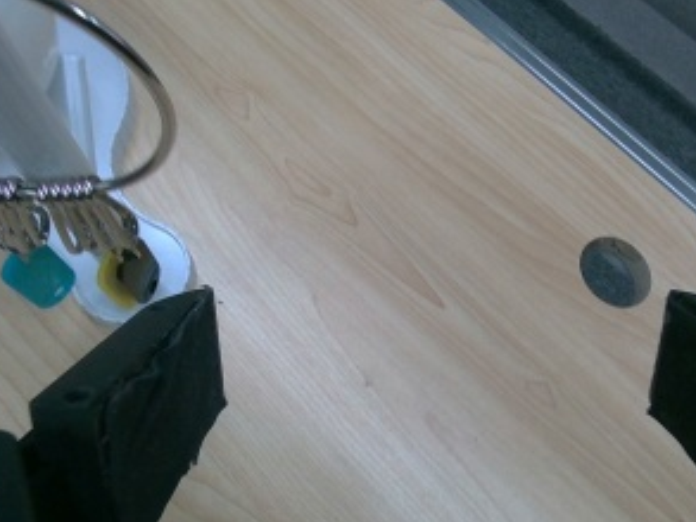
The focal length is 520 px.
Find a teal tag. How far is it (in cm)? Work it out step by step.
Location: (36, 278)
Edges: (12, 255), (68, 295)
Apparent span = √((68 − 12)² + (295 − 255)²) = 69 px
True span ≈ 2.9 cm
Depth = focal length × true span ÷ apparent span = 520 × 2.9 ÷ 69 = 21.9 cm
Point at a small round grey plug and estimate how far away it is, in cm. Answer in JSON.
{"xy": [614, 271], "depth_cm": 33.0}
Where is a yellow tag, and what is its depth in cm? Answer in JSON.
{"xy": [110, 271], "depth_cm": 23.5}
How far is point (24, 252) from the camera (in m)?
0.187
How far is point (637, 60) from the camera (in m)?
1.253
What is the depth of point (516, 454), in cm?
27.8
